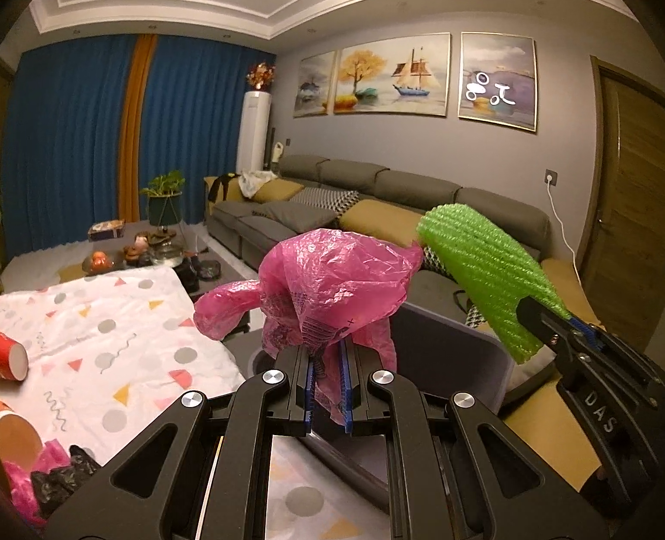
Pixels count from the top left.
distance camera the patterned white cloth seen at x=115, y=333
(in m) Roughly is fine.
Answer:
approximately 0.27 metres
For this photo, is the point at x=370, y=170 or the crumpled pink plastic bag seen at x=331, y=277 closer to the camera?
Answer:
the crumpled pink plastic bag seen at x=331, y=277
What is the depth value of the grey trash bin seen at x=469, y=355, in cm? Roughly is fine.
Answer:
approximately 29 centimetres
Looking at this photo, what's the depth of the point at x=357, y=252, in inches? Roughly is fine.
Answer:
approximately 5 inches
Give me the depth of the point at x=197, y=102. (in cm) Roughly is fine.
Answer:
approximately 232 centimetres
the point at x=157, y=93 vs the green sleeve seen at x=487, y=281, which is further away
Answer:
the point at x=157, y=93
